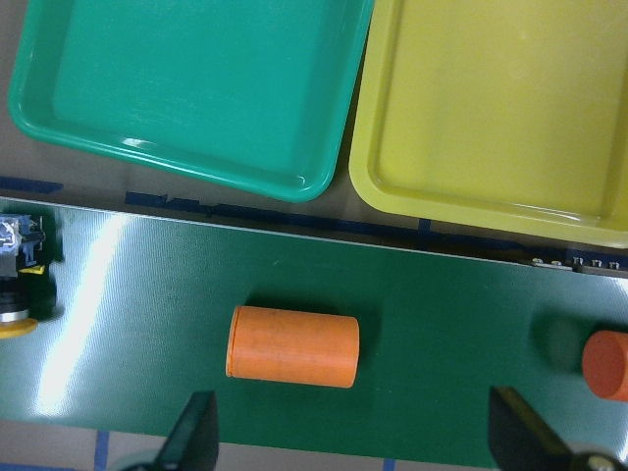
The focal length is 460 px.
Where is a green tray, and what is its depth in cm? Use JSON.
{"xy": [69, 129], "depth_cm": 34.9}
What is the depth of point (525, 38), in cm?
37.8
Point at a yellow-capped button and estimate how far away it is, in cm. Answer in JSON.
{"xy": [20, 285], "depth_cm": 29.4}
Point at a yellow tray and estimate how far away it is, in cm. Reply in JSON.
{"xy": [392, 191], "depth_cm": 36.3}
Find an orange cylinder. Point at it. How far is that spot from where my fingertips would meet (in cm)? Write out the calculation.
Where the fingertips would meet: at (349, 399), depth ~ 16.0 cm
Orange cylinder: at (292, 345), depth ~ 28.3 cm
Forward = object depth - fingertip depth = 28.3 - 16.0 = 12.3 cm
Right of the fingertips ~ -2.6 cm
Down from the fingertips ~ 1.1 cm
Straight-line distance = sqrt(forward**2 + right**2 + down**2) = sqrt(12.3**2 + (-2.6)**2 + 1.1**2) = 12.6 cm
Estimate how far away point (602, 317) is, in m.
0.326
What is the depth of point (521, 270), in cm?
32.0
